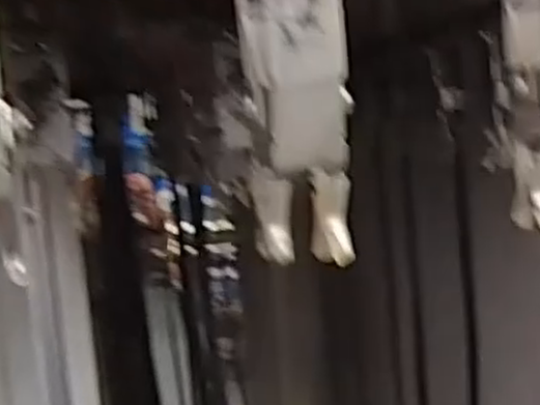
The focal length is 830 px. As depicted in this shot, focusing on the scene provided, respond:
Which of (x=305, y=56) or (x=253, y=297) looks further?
(x=253, y=297)

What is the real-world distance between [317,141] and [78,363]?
0.317 meters

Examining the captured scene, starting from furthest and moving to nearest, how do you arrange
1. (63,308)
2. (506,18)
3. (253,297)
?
(253,297) → (63,308) → (506,18)

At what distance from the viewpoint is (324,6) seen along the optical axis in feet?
0.850

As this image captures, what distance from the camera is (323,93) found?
264 millimetres

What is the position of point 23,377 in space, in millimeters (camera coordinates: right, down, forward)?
(-149, 106, 514)

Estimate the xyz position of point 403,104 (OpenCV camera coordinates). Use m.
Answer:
(0.129, -0.095, 0.791)

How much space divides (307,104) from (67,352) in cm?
31.6

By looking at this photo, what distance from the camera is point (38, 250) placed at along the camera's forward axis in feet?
1.641

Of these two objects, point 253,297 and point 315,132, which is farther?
point 253,297

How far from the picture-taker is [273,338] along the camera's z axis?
6.369 feet

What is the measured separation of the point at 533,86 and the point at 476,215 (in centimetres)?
51.9

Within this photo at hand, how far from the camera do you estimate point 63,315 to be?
1.704 feet

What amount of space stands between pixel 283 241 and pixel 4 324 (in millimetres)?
297

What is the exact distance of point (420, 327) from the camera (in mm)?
820

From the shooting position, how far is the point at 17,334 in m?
0.511

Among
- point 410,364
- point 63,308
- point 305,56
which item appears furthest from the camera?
point 410,364

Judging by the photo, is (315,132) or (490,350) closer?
(315,132)

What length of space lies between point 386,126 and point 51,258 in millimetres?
437

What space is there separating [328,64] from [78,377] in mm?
335

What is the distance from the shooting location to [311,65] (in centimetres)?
26.1

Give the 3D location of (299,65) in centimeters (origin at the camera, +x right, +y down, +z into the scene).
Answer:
(0.9, -4.3, 26.0)

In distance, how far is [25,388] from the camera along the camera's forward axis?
520mm
